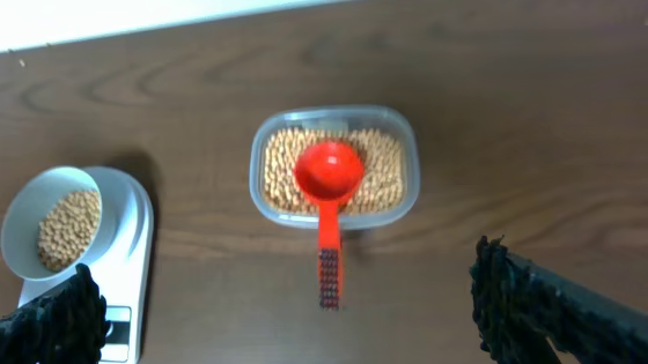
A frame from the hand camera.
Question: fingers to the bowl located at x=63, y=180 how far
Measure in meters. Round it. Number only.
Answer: 0.40

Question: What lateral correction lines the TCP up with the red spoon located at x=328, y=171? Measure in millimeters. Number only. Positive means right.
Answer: +52

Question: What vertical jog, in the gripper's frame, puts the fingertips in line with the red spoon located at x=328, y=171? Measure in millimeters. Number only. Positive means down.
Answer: +98

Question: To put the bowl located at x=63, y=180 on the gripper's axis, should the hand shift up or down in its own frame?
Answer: down

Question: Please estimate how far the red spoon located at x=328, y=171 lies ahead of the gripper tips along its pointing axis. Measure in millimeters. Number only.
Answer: 265

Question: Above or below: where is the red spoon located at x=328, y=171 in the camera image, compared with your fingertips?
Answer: above

